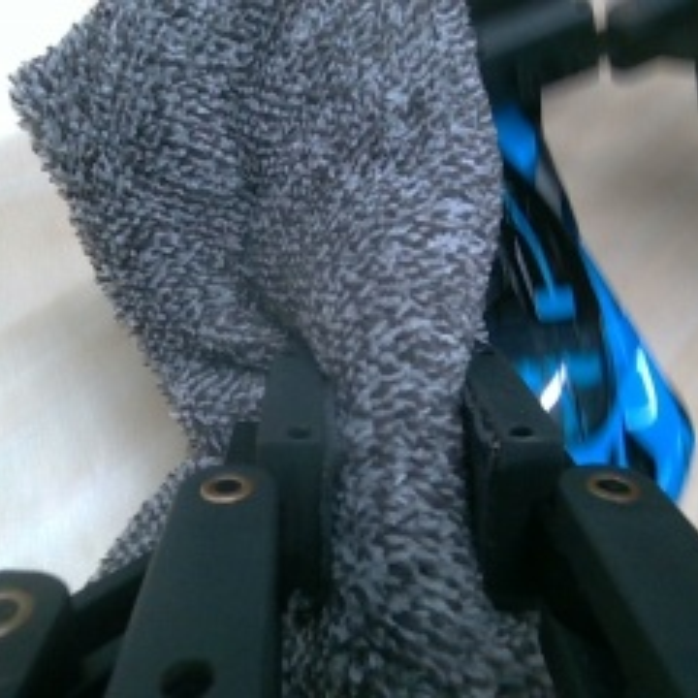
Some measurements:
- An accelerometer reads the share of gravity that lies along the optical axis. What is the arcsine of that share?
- 58 degrees
